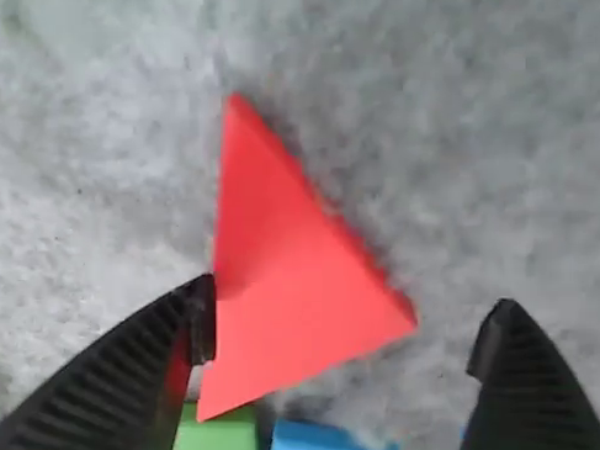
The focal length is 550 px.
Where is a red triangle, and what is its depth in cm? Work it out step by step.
Position in the image: (298, 278)
Edges: (213, 257), (383, 272)
Span in pixels = sqrt((383 - 213)**2 + (272 - 257)**2) = 171 px
Actual span ~ 4.0 cm
Distance from the camera = focal length * actual span / span in pixels = 550 * 4.0 / 171 = 12.9 cm
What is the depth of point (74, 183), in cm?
12.3
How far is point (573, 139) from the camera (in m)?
0.108
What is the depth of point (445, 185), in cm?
11.6
